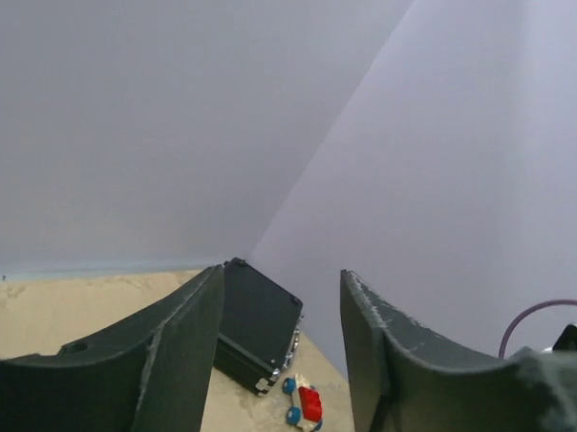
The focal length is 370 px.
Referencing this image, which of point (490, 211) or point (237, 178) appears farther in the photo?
point (237, 178)

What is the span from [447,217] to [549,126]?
0.259 m

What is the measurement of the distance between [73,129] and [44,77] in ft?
0.262

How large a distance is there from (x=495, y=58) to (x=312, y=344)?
2.478 ft

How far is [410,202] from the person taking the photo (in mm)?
841

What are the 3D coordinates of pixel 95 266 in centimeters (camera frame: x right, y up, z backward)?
(-36.1, -9.5, -70.4)

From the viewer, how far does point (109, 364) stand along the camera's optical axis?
2.30 inches

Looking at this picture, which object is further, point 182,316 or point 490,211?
point 490,211

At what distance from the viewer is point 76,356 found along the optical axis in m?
0.065

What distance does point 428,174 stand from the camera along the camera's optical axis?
82.3 centimetres

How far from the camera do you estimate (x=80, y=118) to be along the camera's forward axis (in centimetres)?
53.4

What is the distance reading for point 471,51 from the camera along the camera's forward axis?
0.795 metres

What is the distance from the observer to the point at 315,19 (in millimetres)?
710

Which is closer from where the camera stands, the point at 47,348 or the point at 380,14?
the point at 47,348

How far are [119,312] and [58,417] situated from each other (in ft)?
2.158

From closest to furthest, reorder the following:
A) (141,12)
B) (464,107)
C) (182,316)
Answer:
(182,316), (141,12), (464,107)

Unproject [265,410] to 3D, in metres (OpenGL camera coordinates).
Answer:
(-0.040, -0.332, -0.632)

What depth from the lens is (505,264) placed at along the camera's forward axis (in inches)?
28.39

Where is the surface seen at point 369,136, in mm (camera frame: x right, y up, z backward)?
(199, 195, -911)

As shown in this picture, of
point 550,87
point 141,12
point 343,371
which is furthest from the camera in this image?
point 343,371

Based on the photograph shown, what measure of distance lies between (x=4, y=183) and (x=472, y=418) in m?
0.632

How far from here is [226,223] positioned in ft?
3.011

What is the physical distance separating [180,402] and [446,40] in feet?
3.090
